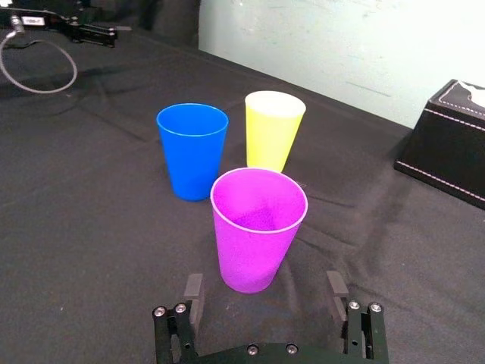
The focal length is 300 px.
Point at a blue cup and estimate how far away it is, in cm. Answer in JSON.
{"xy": [192, 149], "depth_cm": 25.4}
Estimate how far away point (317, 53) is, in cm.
80.9
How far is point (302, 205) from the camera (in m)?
0.201
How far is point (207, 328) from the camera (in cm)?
20.6
